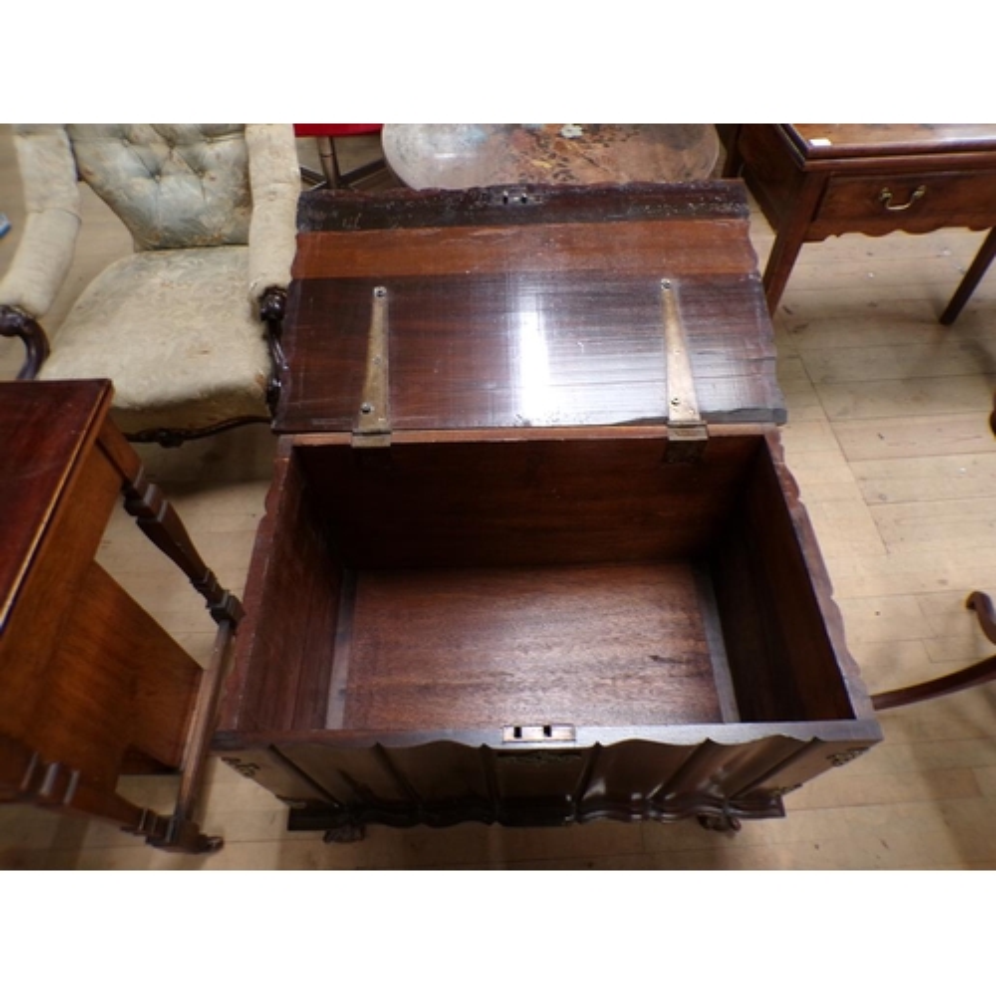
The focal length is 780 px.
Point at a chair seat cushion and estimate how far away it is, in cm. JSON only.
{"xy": [170, 339], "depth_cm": 180.8}
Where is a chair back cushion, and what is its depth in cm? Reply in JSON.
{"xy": [170, 180], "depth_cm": 199.6}
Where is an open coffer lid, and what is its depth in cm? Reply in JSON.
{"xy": [526, 309], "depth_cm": 142.5}
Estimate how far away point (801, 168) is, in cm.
170.4
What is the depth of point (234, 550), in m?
2.04
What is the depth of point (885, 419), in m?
2.24
